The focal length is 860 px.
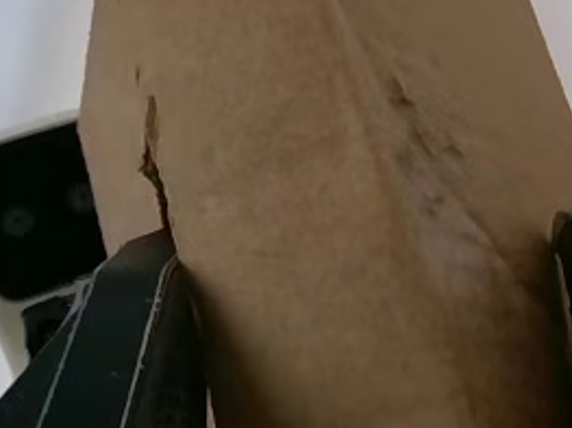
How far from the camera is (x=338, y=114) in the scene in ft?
0.274

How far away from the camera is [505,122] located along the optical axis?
0.113 m

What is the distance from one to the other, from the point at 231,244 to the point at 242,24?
2.4cm

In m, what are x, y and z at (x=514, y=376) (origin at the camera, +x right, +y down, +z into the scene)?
(0.022, 0.016, 0.082)

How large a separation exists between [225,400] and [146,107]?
1.34 inches

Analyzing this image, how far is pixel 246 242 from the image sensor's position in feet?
0.287

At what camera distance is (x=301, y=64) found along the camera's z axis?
87 millimetres

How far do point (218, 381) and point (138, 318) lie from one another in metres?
0.013

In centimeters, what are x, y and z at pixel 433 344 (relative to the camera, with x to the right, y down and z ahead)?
(1.4, 1.2, 7.7)

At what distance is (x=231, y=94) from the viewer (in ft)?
0.299

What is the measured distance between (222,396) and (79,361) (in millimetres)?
19

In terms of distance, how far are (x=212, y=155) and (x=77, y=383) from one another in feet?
0.099

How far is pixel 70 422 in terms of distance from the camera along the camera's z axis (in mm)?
66

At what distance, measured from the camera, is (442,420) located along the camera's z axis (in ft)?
0.247

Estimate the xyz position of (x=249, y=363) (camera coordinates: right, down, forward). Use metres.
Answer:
(-0.003, 0.015, 0.086)

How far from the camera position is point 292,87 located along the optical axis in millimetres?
87

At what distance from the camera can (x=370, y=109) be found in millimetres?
83
